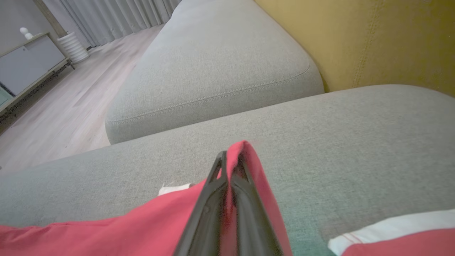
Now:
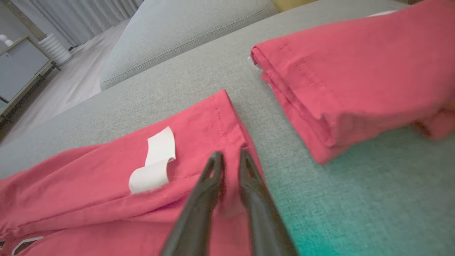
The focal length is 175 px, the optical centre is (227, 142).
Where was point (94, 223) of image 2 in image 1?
out of view
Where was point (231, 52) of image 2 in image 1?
[282, 172]
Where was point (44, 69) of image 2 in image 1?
[59, 66]
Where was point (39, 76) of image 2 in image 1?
[53, 72]
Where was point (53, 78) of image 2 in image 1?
[66, 75]
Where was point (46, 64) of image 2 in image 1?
[61, 62]
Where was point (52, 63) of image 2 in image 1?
[68, 60]
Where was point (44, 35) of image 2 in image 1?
[65, 32]
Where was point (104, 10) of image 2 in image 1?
[128, 17]
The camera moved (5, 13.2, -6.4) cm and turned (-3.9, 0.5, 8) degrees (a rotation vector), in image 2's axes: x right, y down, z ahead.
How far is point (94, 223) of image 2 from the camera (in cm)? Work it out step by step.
Same point in image 1: out of view, so can't triangulate
Depth by eye ≈ 12.2 cm
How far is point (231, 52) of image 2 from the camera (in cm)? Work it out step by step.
Same point in image 1: (282, 172)
Lens distortion: small
With the camera's turn undone = (282, 172) rotated by (3.9, -0.5, -8) degrees = (283, 152)
Parallax in y = 152 - 52 = 100 px
Pixels from centre = 152 - 142 = 10 px
Depth = (focal length × move down - pixels from centre × move ahead) / parallax = (175 × 13.2 - 10 × (-6.4)) / 100 = (2310 - (-64)) / 100 = 2374 / 100 = 23.7 cm
